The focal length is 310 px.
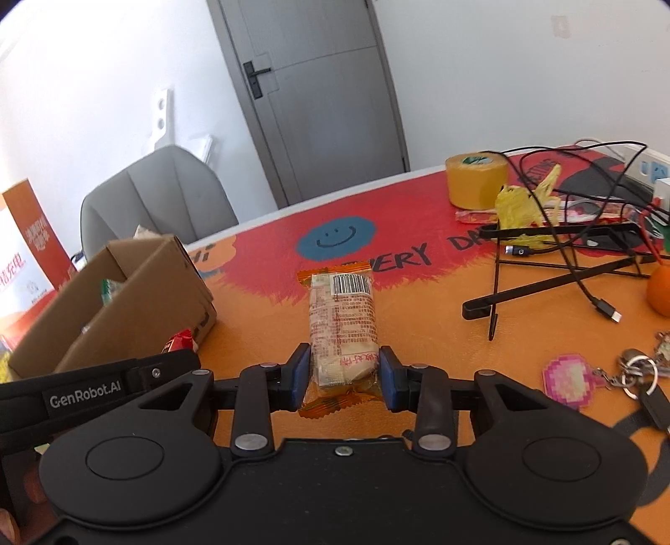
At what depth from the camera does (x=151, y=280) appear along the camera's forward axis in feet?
0.705

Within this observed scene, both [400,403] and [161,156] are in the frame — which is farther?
[161,156]

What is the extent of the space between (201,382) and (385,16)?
69.94 inches

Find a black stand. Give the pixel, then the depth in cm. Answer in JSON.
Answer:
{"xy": [526, 296], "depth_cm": 22.1}

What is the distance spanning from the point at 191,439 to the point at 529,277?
10.45 inches

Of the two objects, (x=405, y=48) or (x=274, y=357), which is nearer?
(x=274, y=357)

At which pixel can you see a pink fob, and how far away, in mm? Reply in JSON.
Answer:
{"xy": [574, 380], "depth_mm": 153}

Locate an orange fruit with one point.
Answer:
(662, 289)

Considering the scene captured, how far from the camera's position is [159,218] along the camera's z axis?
0.813m

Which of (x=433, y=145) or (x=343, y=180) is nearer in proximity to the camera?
(x=433, y=145)

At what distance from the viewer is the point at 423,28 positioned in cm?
93.4

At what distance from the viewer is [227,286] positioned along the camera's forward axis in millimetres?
344

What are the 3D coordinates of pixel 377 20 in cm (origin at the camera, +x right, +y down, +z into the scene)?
(18.6, -142.5, 130.3)

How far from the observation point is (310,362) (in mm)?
124

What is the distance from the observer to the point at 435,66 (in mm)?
1001

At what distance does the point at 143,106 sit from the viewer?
133.7cm

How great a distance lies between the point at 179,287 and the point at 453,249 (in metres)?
0.254

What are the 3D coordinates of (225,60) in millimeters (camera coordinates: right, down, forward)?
(-652, -1180, 1325)

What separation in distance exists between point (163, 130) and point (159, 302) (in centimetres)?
167.5

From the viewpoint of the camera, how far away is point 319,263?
332 mm
